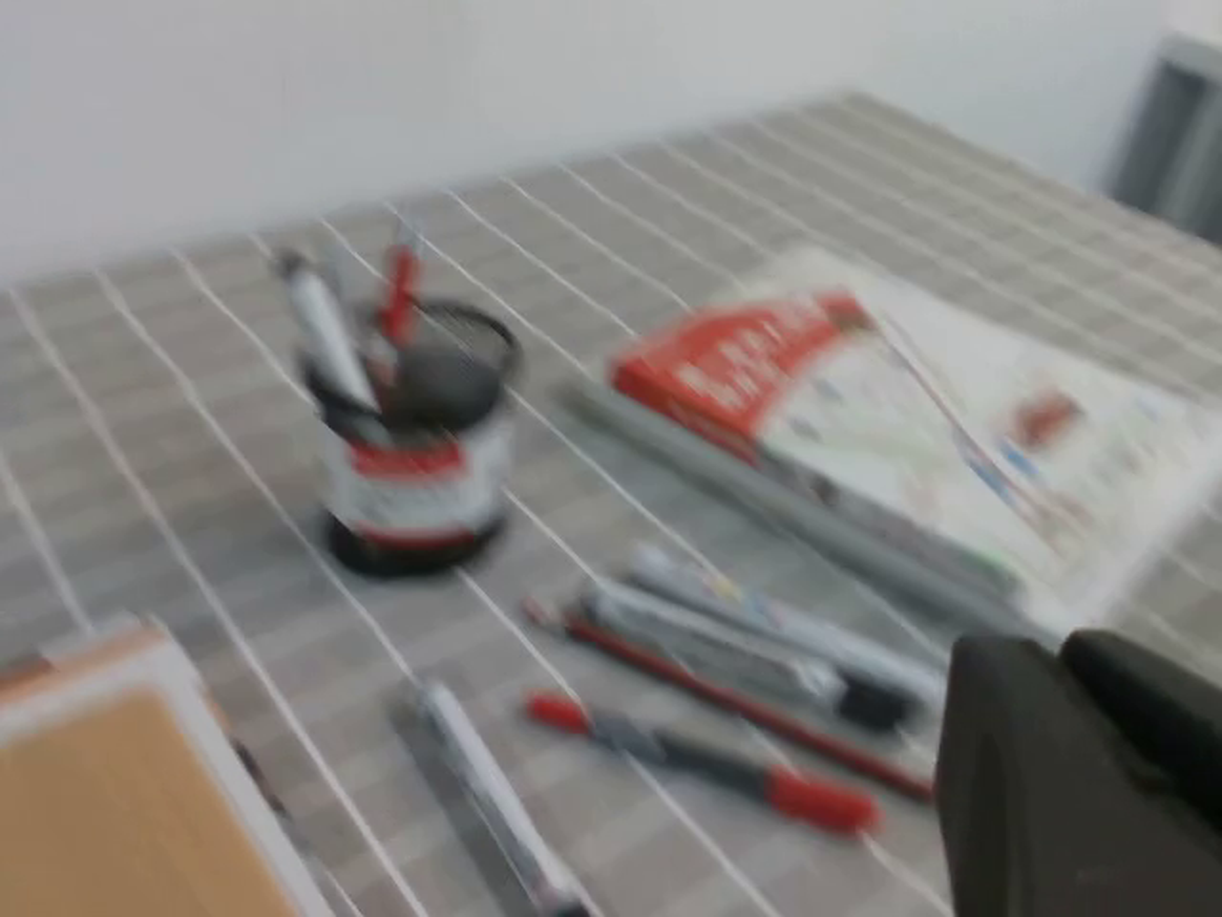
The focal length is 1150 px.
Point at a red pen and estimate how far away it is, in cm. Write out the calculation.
Location: (812, 801)
Endpoints: (526, 708), (875, 821)
Size in pixels = sqrt((875 - 526)^2 + (821 - 708)^2) = 367 px
Actual size: about 13.5 cm
Depth = focal length * actual size / size in pixels = 1150 * 13.5 / 367 = 42.3 cm
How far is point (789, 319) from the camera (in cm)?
62.5
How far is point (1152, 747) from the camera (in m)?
0.093
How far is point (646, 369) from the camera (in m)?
0.583
